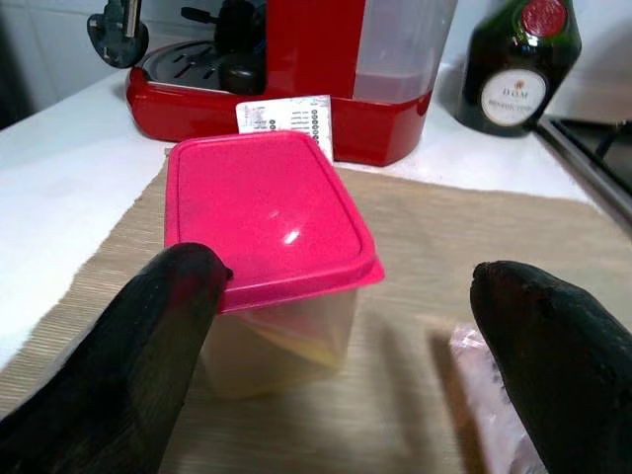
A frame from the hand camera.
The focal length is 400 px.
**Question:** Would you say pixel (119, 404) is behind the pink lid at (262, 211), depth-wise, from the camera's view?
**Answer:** No.

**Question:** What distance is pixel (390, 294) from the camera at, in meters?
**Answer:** The camera is 0.189 m from pixel (390, 294).

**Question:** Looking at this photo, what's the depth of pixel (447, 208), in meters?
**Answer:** Roughly 0.263 m from the viewpoint.

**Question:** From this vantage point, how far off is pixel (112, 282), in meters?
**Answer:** 0.176 m or so.

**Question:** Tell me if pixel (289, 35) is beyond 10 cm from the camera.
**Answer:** Yes.

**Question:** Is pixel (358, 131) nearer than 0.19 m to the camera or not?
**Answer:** No.

